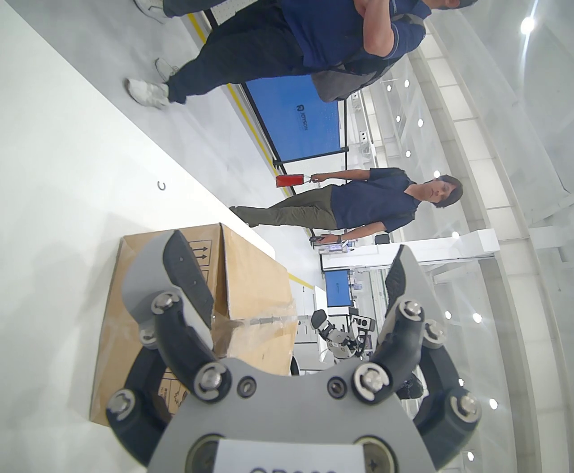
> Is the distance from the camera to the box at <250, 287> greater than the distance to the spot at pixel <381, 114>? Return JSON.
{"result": false}
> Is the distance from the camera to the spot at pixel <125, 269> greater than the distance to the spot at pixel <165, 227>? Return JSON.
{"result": false}
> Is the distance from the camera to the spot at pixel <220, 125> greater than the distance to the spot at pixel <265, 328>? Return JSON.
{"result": true}
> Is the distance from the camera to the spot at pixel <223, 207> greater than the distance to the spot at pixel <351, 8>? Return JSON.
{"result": false}
